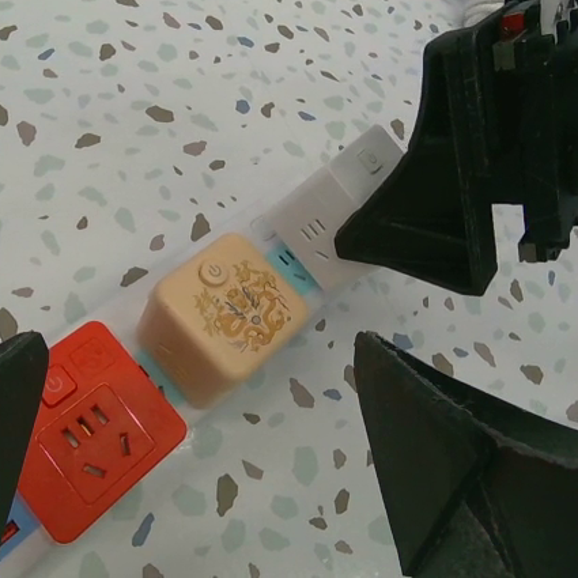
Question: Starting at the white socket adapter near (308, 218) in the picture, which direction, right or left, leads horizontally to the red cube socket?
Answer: Left

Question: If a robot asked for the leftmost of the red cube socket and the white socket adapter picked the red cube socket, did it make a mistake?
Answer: No

